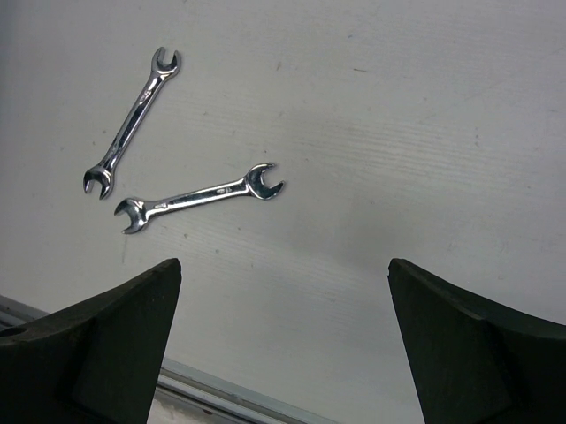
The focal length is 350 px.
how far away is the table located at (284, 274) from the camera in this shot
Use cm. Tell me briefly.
I'd estimate 27.8 centimeters.
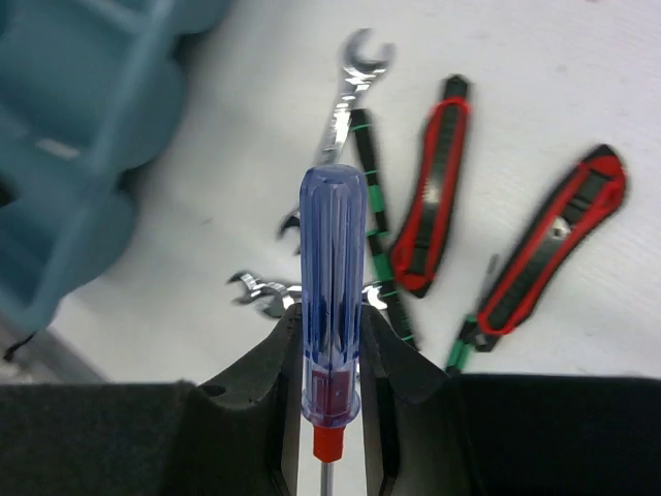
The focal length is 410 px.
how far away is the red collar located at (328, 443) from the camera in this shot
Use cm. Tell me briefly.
I'd estimate 12.3 centimeters.
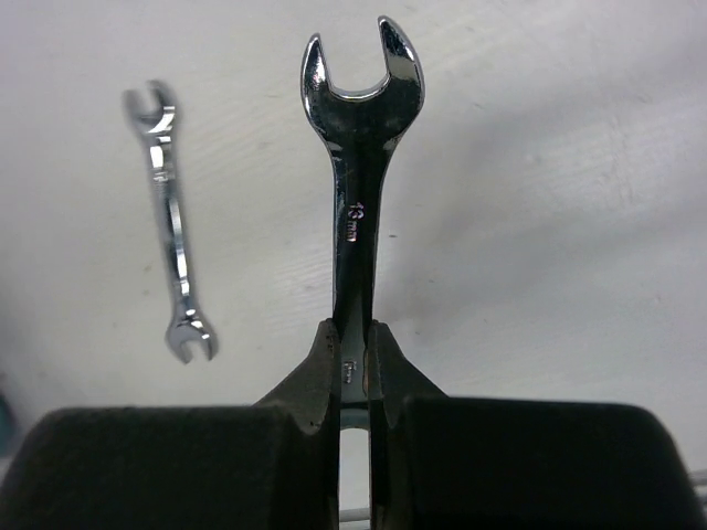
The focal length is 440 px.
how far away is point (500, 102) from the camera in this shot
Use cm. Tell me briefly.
I'd estimate 16.9 centimeters.
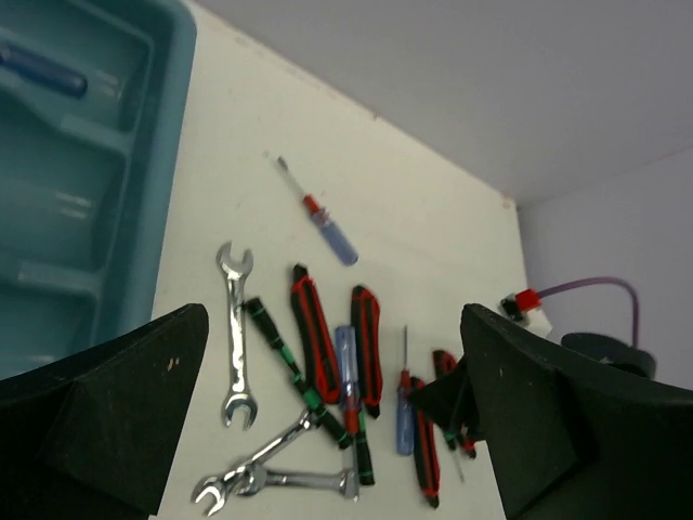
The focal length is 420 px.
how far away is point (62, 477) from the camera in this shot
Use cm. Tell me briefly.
I'd estimate 7.5 centimeters.
